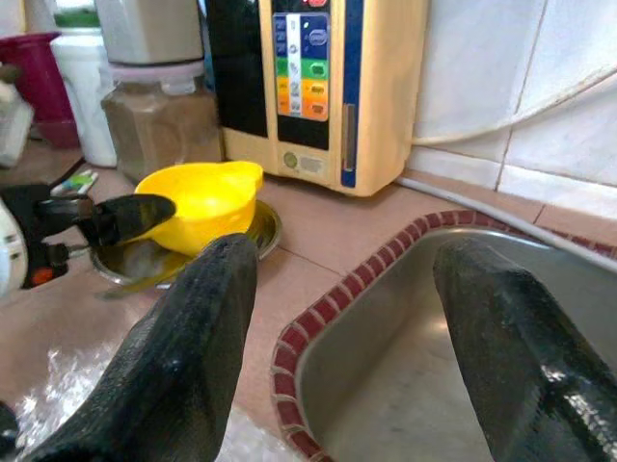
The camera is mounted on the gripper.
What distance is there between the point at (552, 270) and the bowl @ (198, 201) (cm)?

around 36.2 centimeters

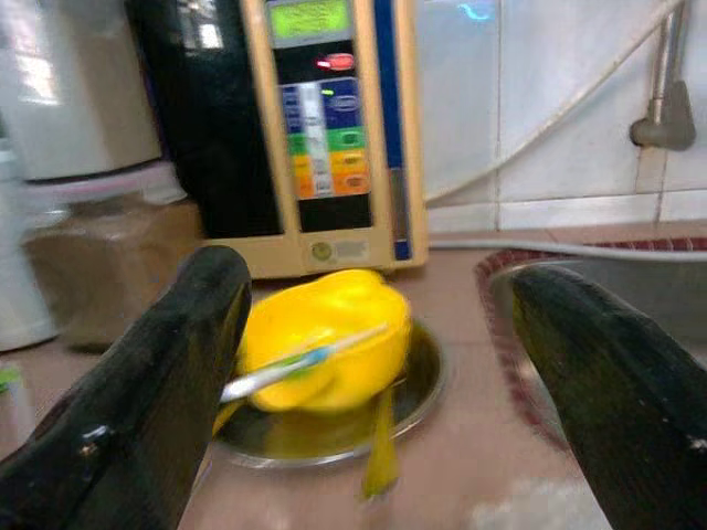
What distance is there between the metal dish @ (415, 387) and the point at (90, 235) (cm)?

around 26.4 centimeters

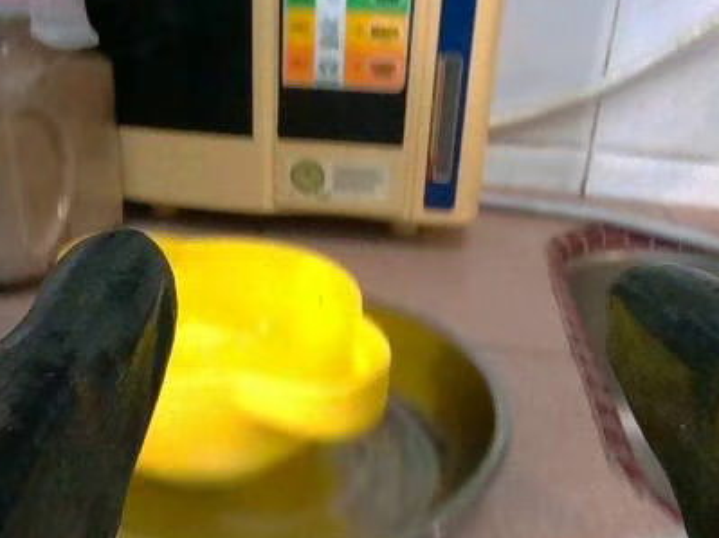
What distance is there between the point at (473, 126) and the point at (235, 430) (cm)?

around 26.1 centimeters

